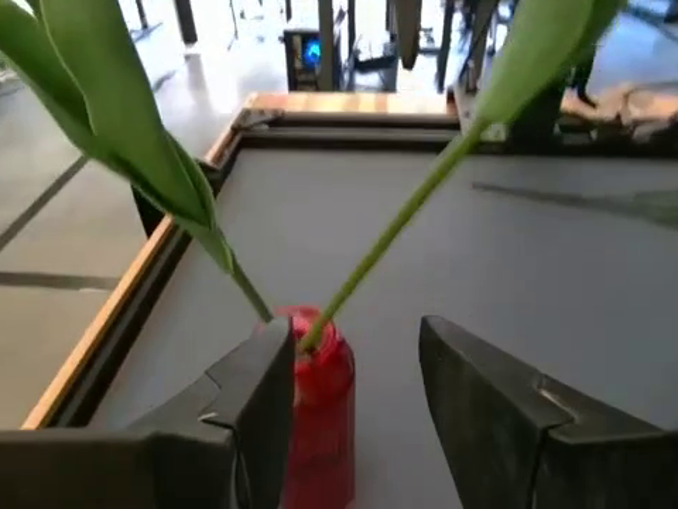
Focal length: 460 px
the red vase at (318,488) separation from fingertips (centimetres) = 15.4
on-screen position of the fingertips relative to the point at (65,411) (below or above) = above
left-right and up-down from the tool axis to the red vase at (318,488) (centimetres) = 0.9 left and 13.2 down
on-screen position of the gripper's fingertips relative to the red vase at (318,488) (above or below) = above
